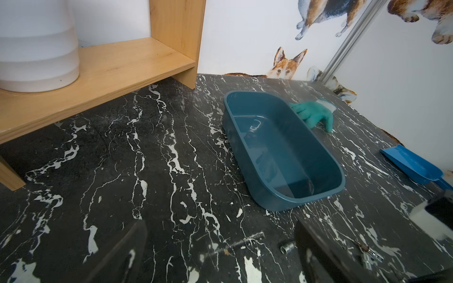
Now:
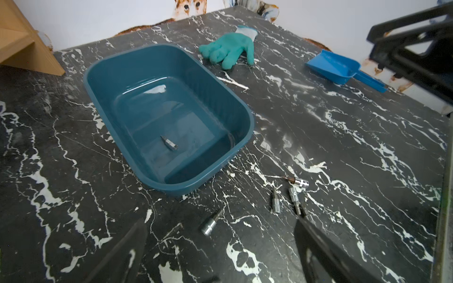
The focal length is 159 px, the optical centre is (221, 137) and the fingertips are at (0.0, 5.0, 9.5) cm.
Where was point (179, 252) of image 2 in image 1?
[261, 256]
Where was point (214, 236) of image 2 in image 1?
[290, 259]
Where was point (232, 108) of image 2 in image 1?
[320, 161]
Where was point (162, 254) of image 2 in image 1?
[248, 249]
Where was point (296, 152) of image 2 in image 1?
[369, 225]
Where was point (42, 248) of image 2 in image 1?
[170, 197]
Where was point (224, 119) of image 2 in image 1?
[307, 166]
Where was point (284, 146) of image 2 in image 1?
[356, 214]
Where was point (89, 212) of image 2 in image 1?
[200, 189]
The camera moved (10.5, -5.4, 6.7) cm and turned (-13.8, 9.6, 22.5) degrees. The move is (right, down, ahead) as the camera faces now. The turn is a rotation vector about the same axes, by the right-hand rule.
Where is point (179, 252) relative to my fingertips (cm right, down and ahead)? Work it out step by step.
Match in image 1: (261, 256)
Lens distortion: small
Corrected for the turn = (261, 256) rotated by (13.8, -9.6, -22.5) degrees = (260, 187)
Shift in x = 260 − 179 = 81 px
Pixels from centre = 260 − 221 = 39 px
Depth = (focal length × move right − pixels from centre × move ahead) ÷ shift = (159 × 10.5 − 39 × 6.7) ÷ 81 = (1669.5 − 261.3) ÷ 81 = 1408.2 ÷ 81 = 17.4 cm
Right of the camera ≈ -4.6 cm
Down from the camera ≈ 11.8 cm
From the fingertips = (right, down, depth) − fingertips = (-4.6, 11.8, 17.4) − (0.0, 5.0, 9.5) = (-4.6, 6.8, 7.9) cm
Between the fingers? no
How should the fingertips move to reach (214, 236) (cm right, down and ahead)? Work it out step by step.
Match in image 1: (290, 259)
Lens distortion: small
Corrected for the turn = (290, 259) rotated by (13.8, -9.6, -22.5) degrees = (282, 179)
Shift in x = 282 − 214 = 68 px
Pixels from centre = 282 − 221 = 61 px
Depth = (focal length × move right − pixels from centre × move ahead) ÷ shift = (159 × 10.5 − 61 × 6.7) ÷ 68 = (1669.5 − 408.7) ÷ 68 = 1260.8 ÷ 68 = 18.5 cm
Right of the camera ≈ -0.8 cm
Down from the camera ≈ 10.8 cm
From the fingertips = (right, down, depth) − fingertips = (-0.8, 10.8, 18.5) − (0.0, 5.0, 9.5) = (-0.8, 5.8, 9.0) cm
Between the fingers? no
